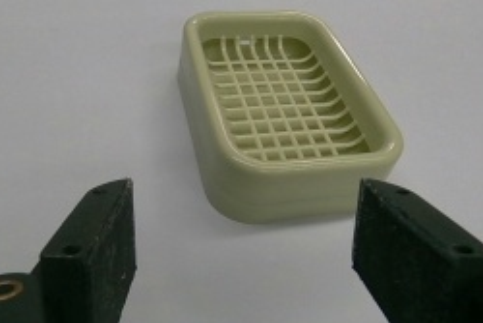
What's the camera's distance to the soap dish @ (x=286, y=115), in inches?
The depth is 9 in.
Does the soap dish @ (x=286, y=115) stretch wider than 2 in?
Yes.
